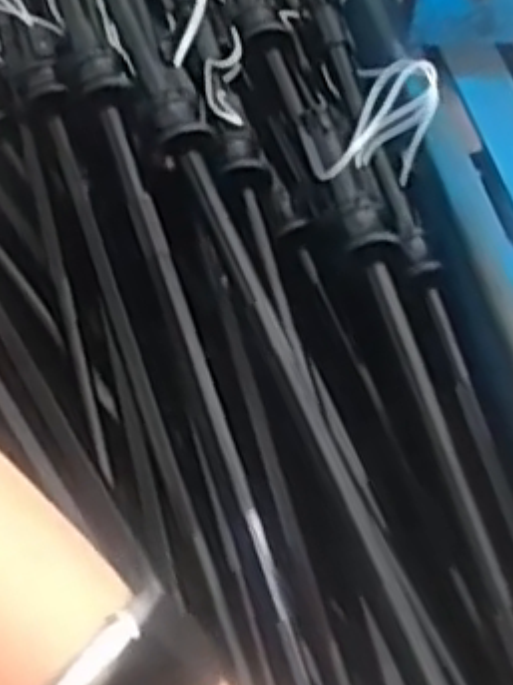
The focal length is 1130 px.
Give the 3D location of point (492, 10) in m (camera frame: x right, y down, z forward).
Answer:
(0.110, -0.153, 0.508)

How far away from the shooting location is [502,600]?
0.398 metres

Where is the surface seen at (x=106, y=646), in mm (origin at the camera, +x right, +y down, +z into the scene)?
(-34, 68, 276)

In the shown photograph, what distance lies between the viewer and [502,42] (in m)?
0.522

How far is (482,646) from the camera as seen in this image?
395 mm

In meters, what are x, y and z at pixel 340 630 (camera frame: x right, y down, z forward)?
(0.029, 0.096, 0.405)

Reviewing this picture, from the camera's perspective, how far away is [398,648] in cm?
40.1

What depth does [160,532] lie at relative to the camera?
415mm

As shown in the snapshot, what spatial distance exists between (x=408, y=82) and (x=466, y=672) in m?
0.225

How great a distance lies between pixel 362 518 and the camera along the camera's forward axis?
1.368 feet

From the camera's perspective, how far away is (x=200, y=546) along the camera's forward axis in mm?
413

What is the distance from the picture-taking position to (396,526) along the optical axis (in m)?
0.414

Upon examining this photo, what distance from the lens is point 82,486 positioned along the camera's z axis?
420 millimetres
